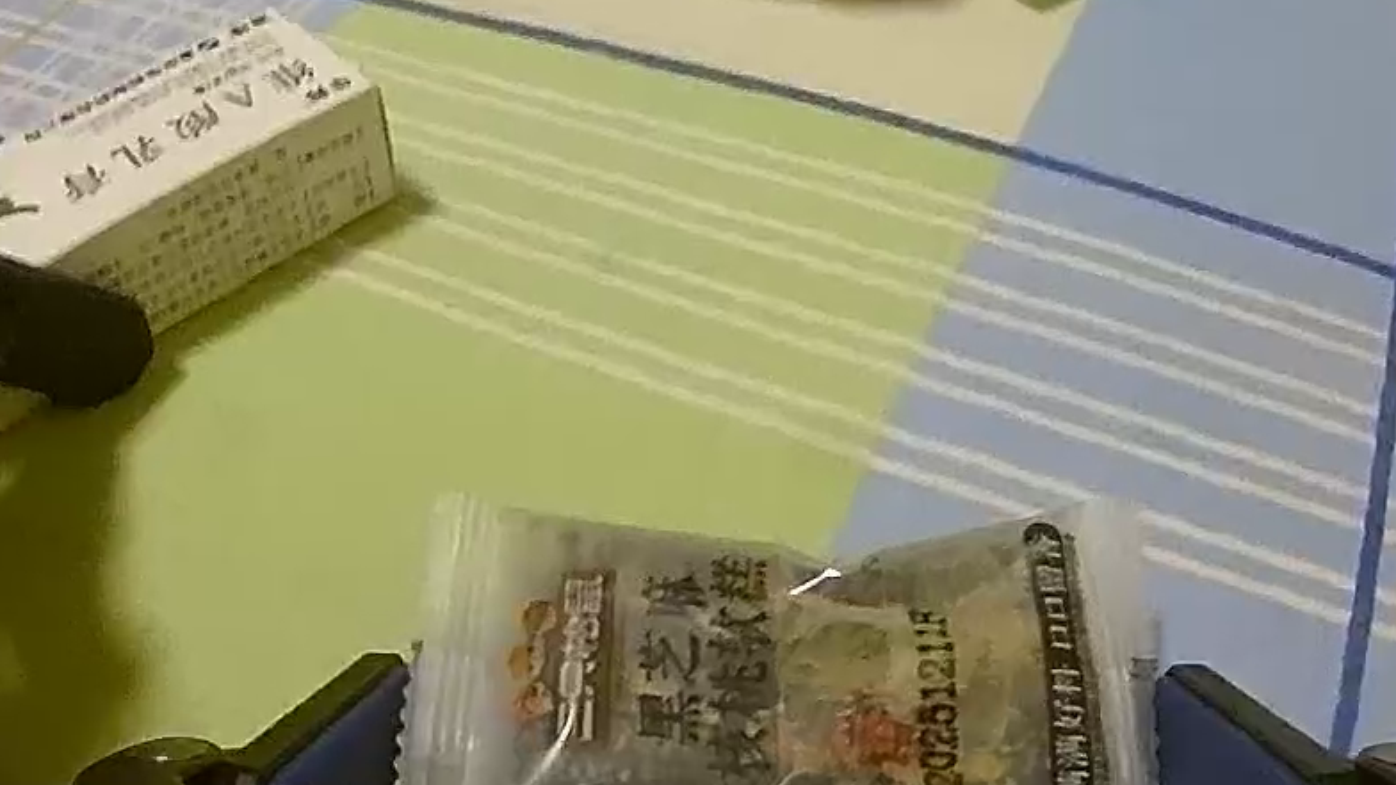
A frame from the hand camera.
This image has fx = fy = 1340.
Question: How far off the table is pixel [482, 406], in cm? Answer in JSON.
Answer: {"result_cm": 0.0}

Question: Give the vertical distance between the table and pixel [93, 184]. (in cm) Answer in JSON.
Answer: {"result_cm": 2.6}

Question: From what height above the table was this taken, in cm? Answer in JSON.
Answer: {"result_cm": 15.3}

